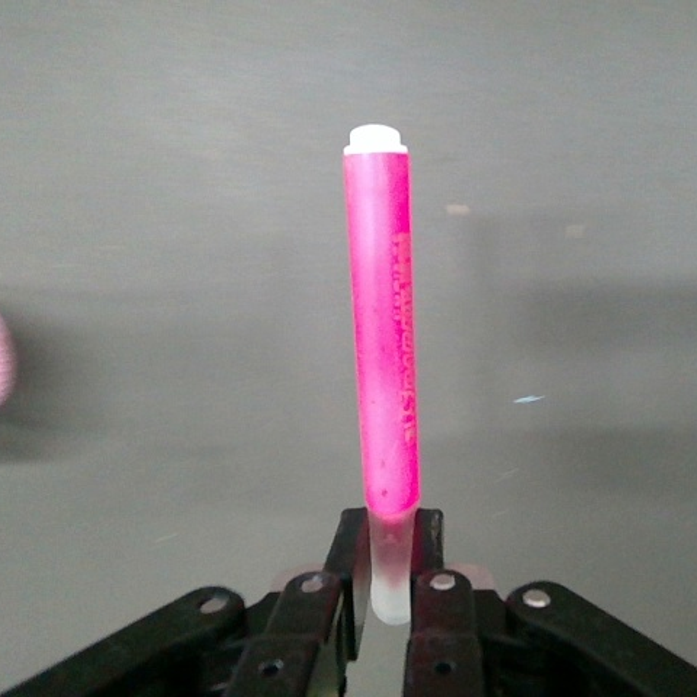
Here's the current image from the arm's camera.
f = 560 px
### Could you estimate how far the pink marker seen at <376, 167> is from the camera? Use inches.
5.2 in or so.

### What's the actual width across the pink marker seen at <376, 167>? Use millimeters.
Somewhere near 15 mm.

